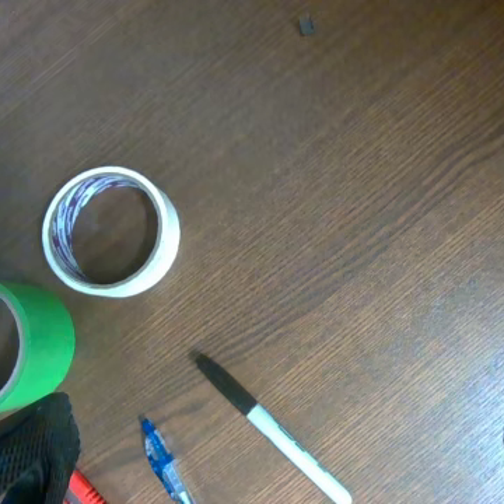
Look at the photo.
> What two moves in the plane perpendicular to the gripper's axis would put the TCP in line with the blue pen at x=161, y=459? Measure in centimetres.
Left: 9.0 cm, then down: 18.0 cm
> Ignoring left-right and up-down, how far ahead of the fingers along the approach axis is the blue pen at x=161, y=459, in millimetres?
143 mm
